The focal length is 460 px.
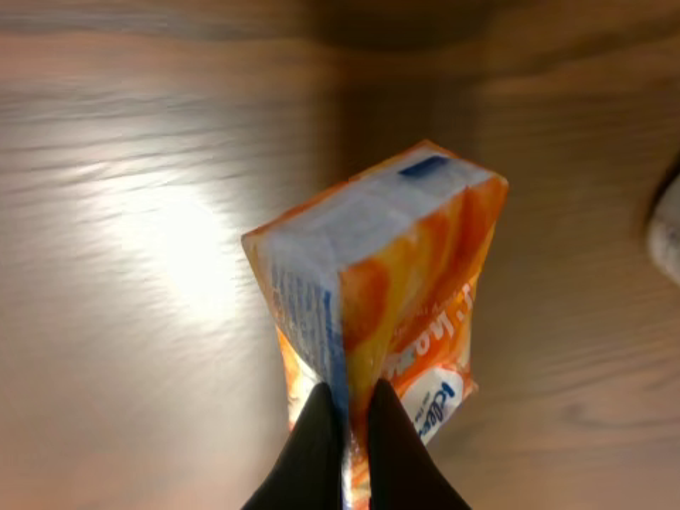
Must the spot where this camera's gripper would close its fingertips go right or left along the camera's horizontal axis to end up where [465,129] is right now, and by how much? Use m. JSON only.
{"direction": "right", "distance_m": 0.040}

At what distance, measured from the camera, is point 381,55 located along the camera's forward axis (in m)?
0.13

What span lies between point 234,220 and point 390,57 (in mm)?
70

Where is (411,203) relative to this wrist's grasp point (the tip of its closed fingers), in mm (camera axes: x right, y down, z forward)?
(14, -45, 2)

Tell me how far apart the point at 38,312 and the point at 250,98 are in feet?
0.35

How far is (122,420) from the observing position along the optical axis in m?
0.20

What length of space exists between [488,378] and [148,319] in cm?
16.2

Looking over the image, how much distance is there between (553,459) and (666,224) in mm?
193

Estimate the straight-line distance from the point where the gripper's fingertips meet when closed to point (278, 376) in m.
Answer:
0.11

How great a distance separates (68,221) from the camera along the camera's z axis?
0.14 metres

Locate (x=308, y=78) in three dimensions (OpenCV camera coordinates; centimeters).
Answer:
(-0.9, -5.0, 12.9)

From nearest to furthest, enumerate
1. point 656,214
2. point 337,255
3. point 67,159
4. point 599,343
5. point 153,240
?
point 337,255 → point 67,159 → point 153,240 → point 656,214 → point 599,343

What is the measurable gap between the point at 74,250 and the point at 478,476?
0.27 meters

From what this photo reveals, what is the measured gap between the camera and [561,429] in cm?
27.7

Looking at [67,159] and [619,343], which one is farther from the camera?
[619,343]

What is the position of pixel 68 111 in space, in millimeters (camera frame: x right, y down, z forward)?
(-73, -39, 123)

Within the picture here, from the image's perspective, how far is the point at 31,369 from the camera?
6.84 inches

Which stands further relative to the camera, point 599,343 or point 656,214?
point 599,343

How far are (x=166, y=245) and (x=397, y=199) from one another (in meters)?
0.09

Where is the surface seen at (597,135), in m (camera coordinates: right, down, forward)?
(0.089, -0.042, 0.157)

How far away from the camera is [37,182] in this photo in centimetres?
13.3

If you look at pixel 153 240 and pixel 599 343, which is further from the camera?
pixel 599 343

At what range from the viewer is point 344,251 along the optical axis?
0.275ft

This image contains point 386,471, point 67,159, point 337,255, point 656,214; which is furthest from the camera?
point 656,214

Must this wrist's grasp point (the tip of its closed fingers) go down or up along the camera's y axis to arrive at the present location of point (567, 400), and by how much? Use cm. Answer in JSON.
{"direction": "down", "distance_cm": 4.8}

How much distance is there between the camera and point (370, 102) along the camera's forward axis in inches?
5.38

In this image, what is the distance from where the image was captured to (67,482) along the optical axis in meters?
0.22
